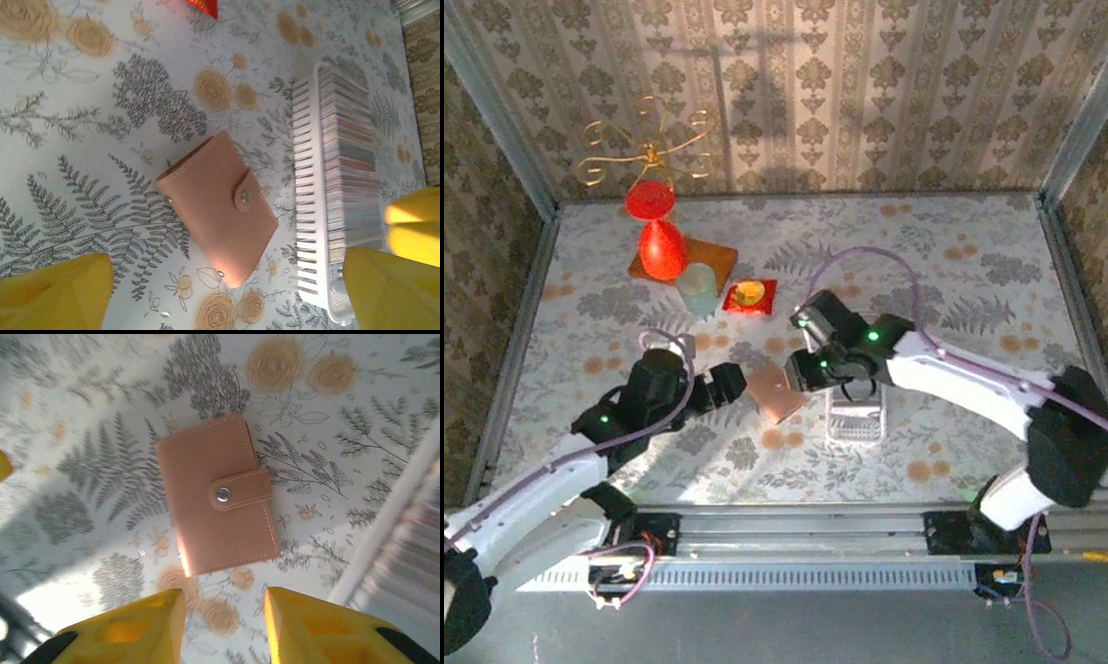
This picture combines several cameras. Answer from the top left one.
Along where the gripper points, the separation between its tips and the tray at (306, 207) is 16.4 centimetres.
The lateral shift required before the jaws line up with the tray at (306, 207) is 8.6 centimetres right.
